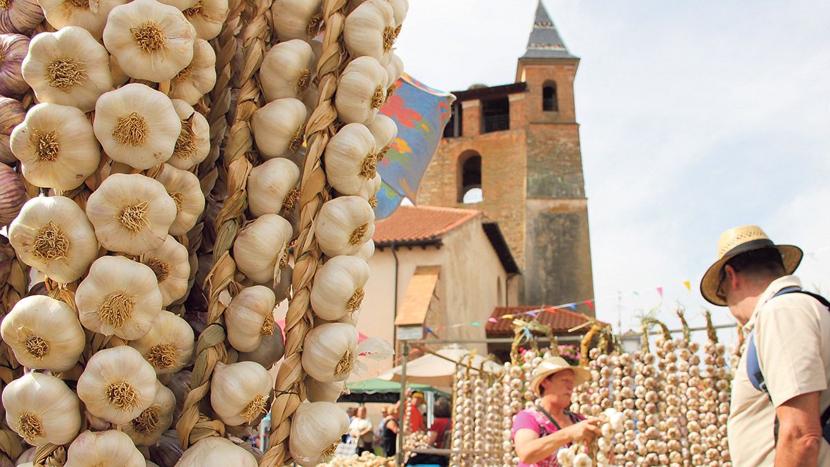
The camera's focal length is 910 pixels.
Operator: For this image, determine the depth of pixel x=741, y=292.
[A] 0.98 m [B] 1.63 m [C] 2.72 m
Robot: C
Operator: For this image, determine the depth of pixel x=79, y=68.
[A] 1.46 m [B] 0.89 m
Robot: A
Operator: For this image, determine the depth of the straw hat at x=739, y=247.
[A] 1.43 m [B] 2.77 m
Robot: B
Operator: For this image, determine the depth of pixel x=264, y=235.
[A] 0.36 m [B] 1.52 m [C] 0.18 m [D] 0.74 m
Robot: B
Operator: For this image, determine the depth of pixel x=241, y=131.
[A] 1.57 m [B] 0.52 m [C] 0.90 m
Robot: A
Operator: I'm wondering how far pixel x=79, y=68 is from the straw hat at x=739, y=247.
[A] 2.03 m [B] 1.35 m
Robot: A
Operator: Give me the direct distance from pixel x=741, y=292 to pixel x=264, y=235.
[A] 1.72 m [B] 2.74 m [C] 4.35 m [D] 1.08 m
Robot: A
